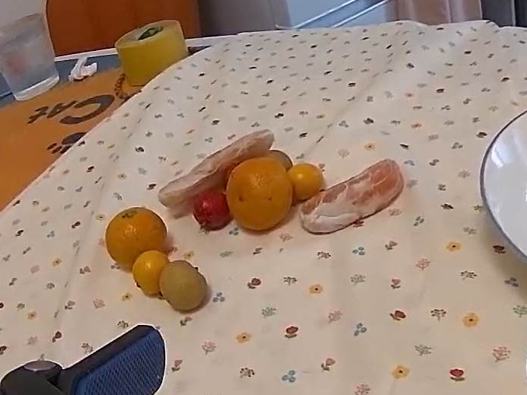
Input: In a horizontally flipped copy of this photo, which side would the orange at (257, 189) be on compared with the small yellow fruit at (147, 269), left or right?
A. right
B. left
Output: B
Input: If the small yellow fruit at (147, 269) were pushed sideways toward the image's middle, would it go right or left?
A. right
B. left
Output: A
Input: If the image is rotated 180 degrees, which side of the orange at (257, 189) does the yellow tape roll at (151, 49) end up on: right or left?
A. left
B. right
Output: B
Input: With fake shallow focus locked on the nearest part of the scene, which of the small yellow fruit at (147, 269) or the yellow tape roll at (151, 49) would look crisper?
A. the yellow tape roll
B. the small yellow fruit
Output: B
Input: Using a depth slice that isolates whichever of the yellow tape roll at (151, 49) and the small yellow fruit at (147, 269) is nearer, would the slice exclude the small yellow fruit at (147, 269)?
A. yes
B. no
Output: B
